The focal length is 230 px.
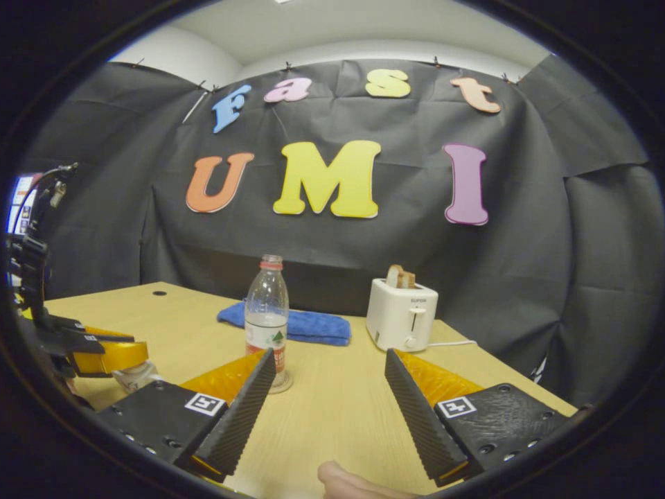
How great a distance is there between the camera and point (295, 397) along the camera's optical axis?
0.26m

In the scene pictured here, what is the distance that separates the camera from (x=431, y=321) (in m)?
0.42

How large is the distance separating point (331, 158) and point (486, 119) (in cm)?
62.5

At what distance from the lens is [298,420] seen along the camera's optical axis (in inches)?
8.00

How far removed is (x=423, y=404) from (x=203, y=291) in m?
0.92

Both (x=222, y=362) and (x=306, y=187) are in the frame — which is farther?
(x=306, y=187)

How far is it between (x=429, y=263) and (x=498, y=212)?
291 millimetres

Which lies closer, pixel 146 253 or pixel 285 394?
pixel 285 394

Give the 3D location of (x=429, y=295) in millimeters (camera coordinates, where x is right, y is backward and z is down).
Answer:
(199, -420, 107)

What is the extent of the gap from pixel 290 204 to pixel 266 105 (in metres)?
0.65

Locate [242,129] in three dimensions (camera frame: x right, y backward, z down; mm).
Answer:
(-424, -837, -640)

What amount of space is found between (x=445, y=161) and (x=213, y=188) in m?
0.88

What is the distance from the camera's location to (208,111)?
91.2 centimetres

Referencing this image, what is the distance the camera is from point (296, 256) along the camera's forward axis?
2.275 ft

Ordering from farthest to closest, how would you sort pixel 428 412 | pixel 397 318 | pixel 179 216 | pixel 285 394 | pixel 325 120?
pixel 179 216, pixel 325 120, pixel 397 318, pixel 285 394, pixel 428 412

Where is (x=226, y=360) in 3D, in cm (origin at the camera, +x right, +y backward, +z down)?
(-19.2, -32.2, 22.4)

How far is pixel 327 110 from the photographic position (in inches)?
28.76

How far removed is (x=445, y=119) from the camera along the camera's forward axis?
0.60 metres

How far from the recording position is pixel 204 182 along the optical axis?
828 millimetres

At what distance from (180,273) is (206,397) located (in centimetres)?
97.6

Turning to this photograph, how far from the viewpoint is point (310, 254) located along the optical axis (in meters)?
0.68

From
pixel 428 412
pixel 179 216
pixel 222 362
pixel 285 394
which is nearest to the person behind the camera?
pixel 428 412
